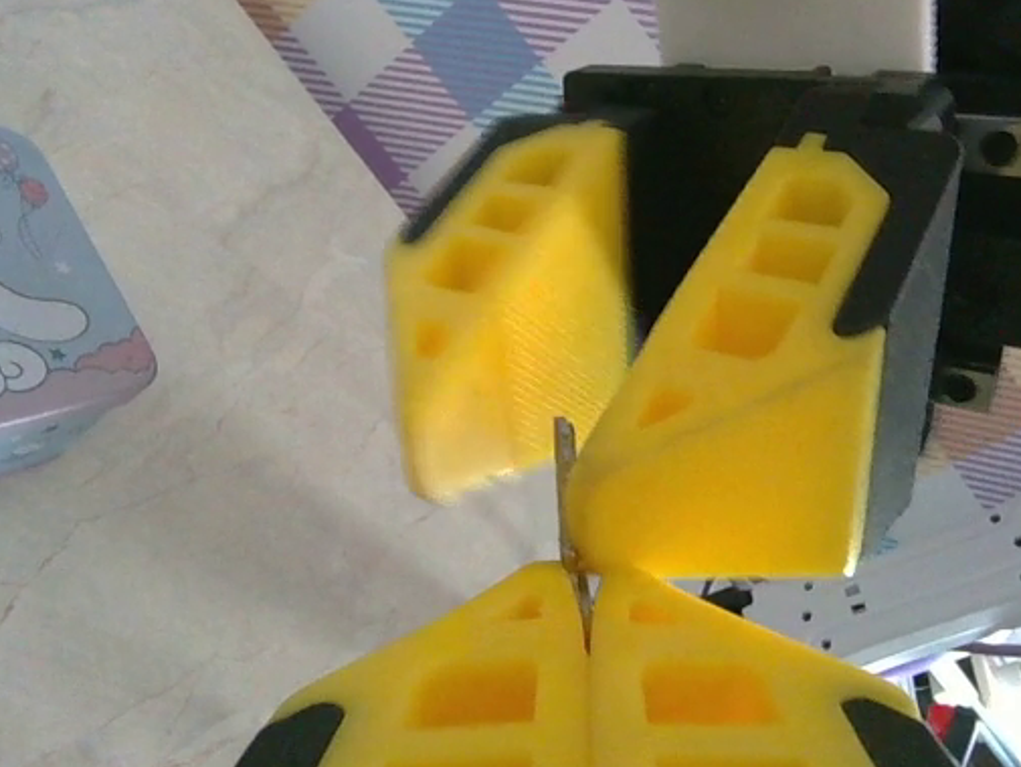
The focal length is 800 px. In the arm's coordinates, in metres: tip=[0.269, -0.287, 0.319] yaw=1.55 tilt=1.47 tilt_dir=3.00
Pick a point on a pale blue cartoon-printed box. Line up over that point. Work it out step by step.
Pale blue cartoon-printed box: pixel (19, 334)
Where the gripper would land: (589, 617)
Gap right in the image ≈ -0.070 m
Gap up in the image ≈ 0.183 m
Image right, in the arm's axes = (cos(yaw), sin(yaw)) = (cos(1.55), sin(1.55)) = (0.021, 1.000)
Image up, in the arm's axes = (-sin(yaw), cos(yaw)) = (-1.000, 0.021)
Move = gap right * image right + gap up * image up = -0.070 * (0.021, 1.000) + 0.183 * (-1.000, 0.021) = (-0.184, -0.066) m
New position = tip + move = (0.269, -0.287) + (-0.184, -0.066) = (0.085, -0.353) m
Distance to move = sqrt((-0.184)^2 + (-0.066)^2) = 0.195 m
Lined up to begin with (within 0.02 m)? 0.195 >= 0.02, so no
